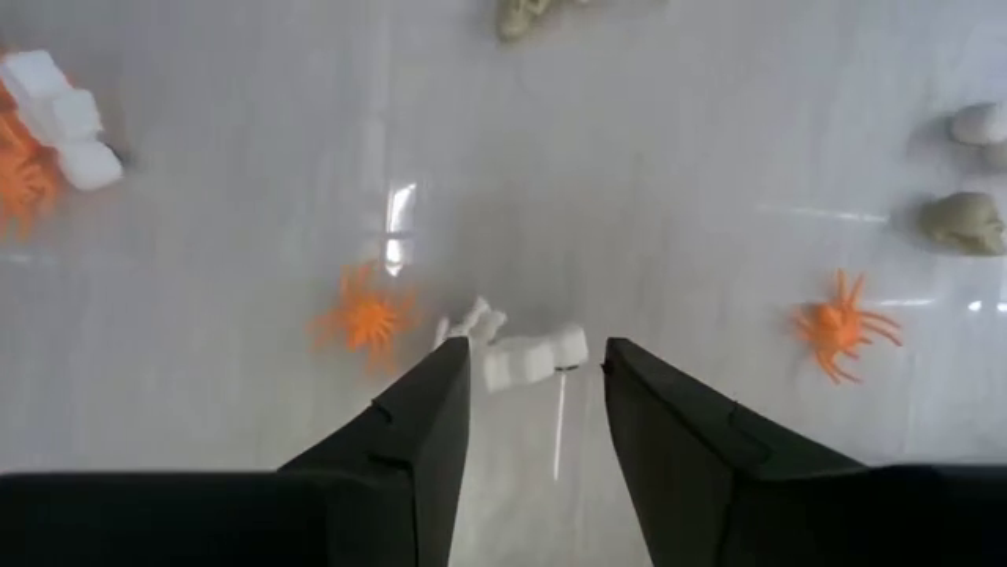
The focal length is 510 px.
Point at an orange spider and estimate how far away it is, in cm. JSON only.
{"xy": [367, 317], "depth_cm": 15.4}
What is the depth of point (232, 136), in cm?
14.9
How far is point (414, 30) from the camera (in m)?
0.15
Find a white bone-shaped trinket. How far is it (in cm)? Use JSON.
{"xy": [479, 323], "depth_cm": 15.2}
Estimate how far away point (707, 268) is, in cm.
16.0
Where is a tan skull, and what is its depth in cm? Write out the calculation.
Pixel: (962, 224)
Edge pixels: (962, 192), (962, 252)
Size in pixels = 252 − 192 = 60 px
Physical size ≈ 1.9 cm
Depth = focal length × physical size / size in pixels = 510 × 1.9 / 60 = 16.1 cm
